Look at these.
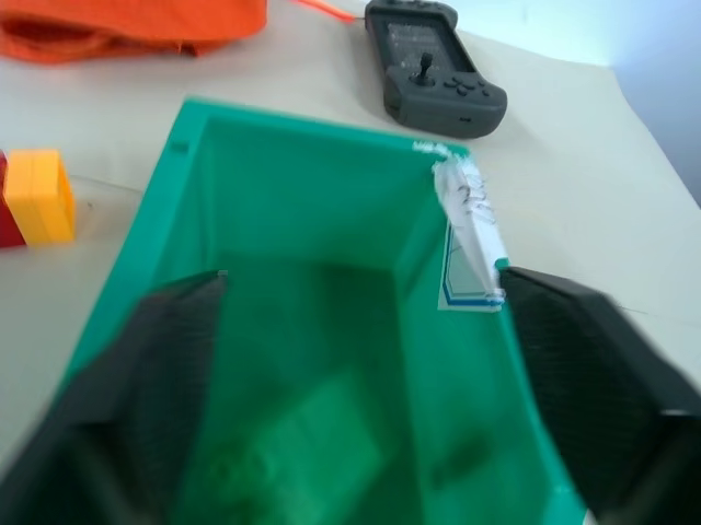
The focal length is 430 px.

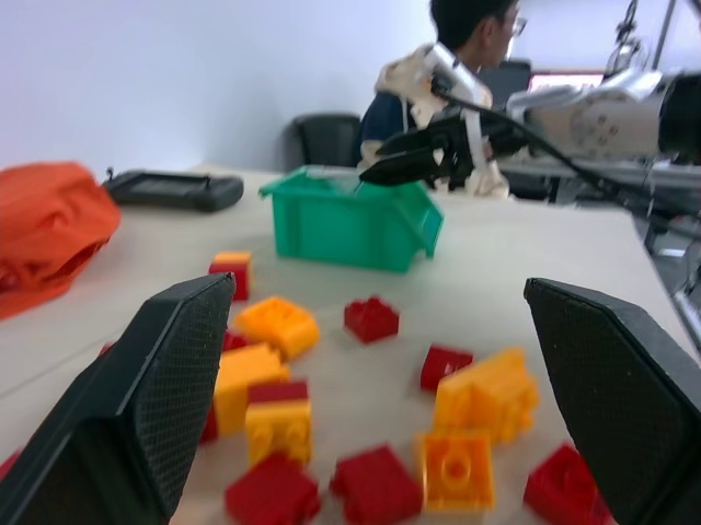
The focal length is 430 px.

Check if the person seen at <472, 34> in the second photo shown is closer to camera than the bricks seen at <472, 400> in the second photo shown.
No
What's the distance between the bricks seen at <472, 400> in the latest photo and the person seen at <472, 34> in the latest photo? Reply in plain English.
approx 974 mm
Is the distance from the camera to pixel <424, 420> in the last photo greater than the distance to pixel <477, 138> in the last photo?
No
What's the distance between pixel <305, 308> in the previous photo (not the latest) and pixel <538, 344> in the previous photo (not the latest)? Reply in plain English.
Looks like 144 mm.
